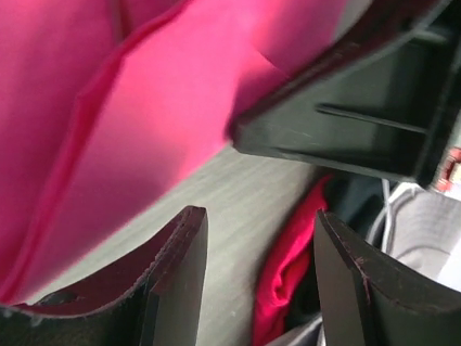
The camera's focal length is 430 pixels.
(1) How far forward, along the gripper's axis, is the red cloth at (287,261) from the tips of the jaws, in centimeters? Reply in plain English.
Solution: The forward distance from the fingertips along the approach axis to the red cloth at (287,261) is 3.9 centimetres.
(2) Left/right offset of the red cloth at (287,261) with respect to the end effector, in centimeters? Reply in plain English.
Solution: Lining my fingers up with the red cloth at (287,261) takes a sideways move of 1.5 centimetres to the right.
